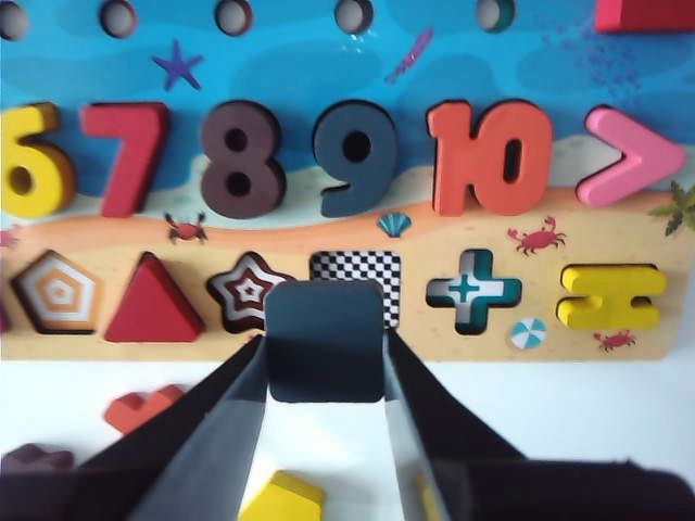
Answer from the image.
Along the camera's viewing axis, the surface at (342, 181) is 0.180 m out.
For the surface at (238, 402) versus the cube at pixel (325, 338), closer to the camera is the surface at (238, 402).
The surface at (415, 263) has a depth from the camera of 0.190 m.
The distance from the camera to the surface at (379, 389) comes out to 0.119 m.
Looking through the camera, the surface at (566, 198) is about 0.182 m away.
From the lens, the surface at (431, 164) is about 0.178 m away.
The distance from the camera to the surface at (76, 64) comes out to 0.172 m.
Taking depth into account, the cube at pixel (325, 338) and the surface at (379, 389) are 0.018 m apart.
